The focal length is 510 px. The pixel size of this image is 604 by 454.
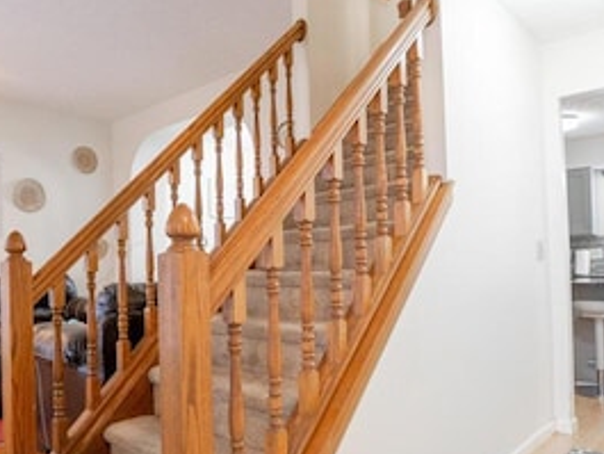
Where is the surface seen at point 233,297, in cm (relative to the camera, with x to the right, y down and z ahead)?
(-19, 19, 131)

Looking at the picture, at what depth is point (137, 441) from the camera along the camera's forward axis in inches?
69.7

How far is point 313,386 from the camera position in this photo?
1.52m

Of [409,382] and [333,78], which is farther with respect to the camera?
[333,78]

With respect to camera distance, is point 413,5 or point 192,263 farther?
point 413,5

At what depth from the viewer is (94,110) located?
610cm

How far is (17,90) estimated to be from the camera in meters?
5.23

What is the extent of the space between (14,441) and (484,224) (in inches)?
88.5

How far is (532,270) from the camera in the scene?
10.4 feet

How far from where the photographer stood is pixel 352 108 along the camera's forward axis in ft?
5.81

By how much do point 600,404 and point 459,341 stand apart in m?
2.62

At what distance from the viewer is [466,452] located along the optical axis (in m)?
2.31

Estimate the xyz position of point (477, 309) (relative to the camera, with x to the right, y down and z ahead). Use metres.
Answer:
(0.77, 0.39, 2.48)

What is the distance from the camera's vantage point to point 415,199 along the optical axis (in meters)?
2.16

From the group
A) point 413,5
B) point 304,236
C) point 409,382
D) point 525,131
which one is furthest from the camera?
point 525,131

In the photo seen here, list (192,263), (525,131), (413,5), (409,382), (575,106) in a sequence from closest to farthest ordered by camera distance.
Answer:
(192,263)
(409,382)
(413,5)
(525,131)
(575,106)

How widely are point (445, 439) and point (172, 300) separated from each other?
1.49m

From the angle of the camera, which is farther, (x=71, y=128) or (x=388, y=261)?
(x=71, y=128)

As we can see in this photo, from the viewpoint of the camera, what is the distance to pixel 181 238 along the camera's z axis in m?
1.17

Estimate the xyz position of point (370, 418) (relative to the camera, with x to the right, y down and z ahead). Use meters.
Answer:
(0.20, 0.63, 1.68)

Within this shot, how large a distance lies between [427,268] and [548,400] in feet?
5.93

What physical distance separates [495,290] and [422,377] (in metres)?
0.87

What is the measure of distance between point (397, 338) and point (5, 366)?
55.6 inches
